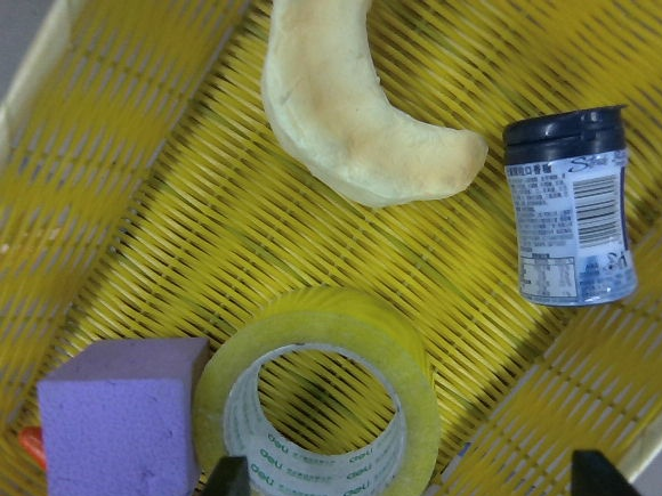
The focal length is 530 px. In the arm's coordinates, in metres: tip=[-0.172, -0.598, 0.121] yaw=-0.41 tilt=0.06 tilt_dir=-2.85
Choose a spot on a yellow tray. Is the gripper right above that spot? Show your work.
Yellow tray: pixel (150, 170)
Going straight down, the gripper lands at: (404, 389)
Offset right in the image: about -0.124 m
Offset up in the image: about 0.097 m
Image right, in the arm's axes = (cos(yaw), sin(yaw)) = (cos(-0.41), sin(-0.41)) = (0.917, -0.399)
Image up, in the arm's axes = (-sin(yaw), cos(yaw)) = (0.399, 0.917)
Move = offset right * image right + offset up * image up = -0.124 * (0.917, -0.399) + 0.097 * (0.399, 0.917) = (-0.075, 0.138) m
Goal = tip + move = (-0.172, -0.598) + (-0.075, 0.138) = (-0.247, -0.460) m
Length of the move = sqrt((-0.075)^2 + 0.138^2) = 0.157 m
Lined up (within 0.02 m)? 0.157 >= 0.02, so no
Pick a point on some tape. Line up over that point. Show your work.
Tape: pixel (337, 309)
Going straight down, the gripper lands at: (404, 389)
Offset right in the image: about -0.028 m
Offset up in the image: about 0.032 m
Image right, in the arm's axes = (cos(yaw), sin(yaw)) = (cos(-0.41), sin(-0.41)) = (0.917, -0.399)
Image up, in the arm's axes = (-sin(yaw), cos(yaw)) = (0.399, 0.917)
Move = offset right * image right + offset up * image up = -0.028 * (0.917, -0.399) + 0.032 * (0.399, 0.917) = (-0.013, 0.041) m
Goal = tip + move = (-0.172, -0.598) + (-0.013, 0.041) = (-0.185, -0.557) m
Length of the move = sqrt((-0.013)^2 + 0.041^2) = 0.043 m
Lined up before the move (within 0.02 m)? 0.043 >= 0.02, so no
